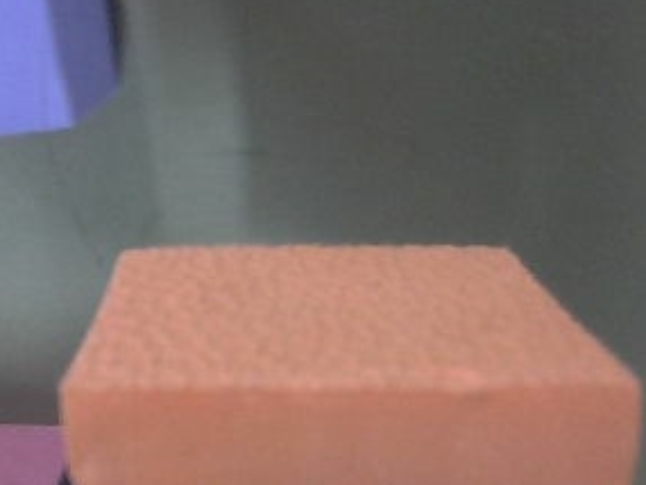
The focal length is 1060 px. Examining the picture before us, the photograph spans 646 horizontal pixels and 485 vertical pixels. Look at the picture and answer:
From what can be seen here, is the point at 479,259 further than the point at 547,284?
No

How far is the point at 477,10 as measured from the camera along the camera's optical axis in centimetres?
27.2

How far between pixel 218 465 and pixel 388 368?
0.020 m

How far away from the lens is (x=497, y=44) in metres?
0.275

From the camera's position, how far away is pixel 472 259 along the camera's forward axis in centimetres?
14.0

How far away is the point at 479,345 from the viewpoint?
11.6cm

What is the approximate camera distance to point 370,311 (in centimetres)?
12.4

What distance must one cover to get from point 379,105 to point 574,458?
0.179 meters

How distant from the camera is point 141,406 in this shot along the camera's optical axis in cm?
10.6

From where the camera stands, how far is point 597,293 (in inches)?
11.64

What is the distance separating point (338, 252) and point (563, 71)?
15.5 centimetres

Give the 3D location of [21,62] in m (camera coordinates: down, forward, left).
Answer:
(-0.037, 0.215, 0.063)

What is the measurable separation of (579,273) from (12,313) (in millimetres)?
158

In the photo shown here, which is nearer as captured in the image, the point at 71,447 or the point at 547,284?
the point at 71,447

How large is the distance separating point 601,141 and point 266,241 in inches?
3.65

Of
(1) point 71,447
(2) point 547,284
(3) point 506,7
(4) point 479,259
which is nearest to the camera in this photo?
(1) point 71,447

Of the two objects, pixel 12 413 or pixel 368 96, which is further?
pixel 12 413

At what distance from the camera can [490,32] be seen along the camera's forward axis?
27.4 centimetres

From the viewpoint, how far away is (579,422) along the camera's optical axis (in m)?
0.109

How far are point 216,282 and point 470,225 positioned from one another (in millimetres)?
167

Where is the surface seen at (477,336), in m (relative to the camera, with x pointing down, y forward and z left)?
(0.010, 0.118, -0.017)

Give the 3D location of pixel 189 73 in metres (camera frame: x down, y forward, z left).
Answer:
(-0.045, 0.277, 0.035)

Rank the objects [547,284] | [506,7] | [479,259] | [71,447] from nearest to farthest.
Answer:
[71,447]
[479,259]
[506,7]
[547,284]
